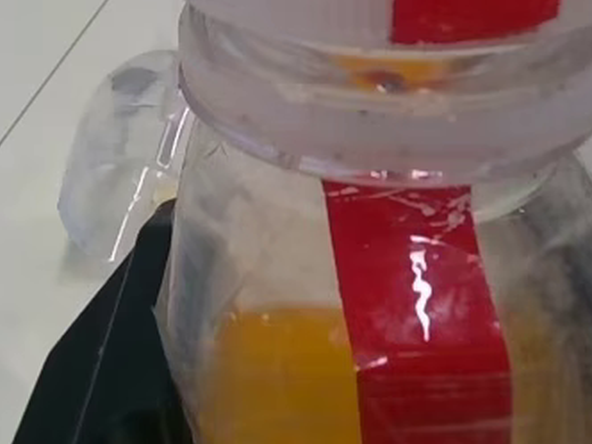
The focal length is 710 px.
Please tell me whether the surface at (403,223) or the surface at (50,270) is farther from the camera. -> The surface at (50,270)
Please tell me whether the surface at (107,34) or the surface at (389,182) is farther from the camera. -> The surface at (107,34)
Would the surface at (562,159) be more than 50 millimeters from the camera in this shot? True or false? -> True
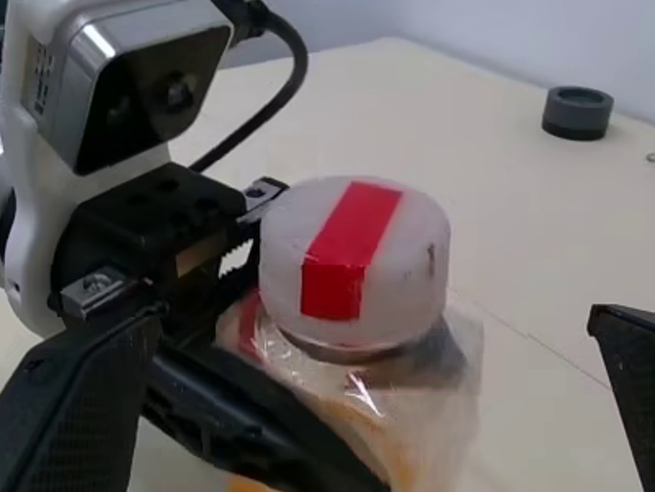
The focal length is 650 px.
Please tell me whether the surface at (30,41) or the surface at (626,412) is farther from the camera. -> The surface at (30,41)
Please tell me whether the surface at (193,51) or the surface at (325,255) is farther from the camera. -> The surface at (193,51)
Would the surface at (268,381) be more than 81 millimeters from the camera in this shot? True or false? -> True
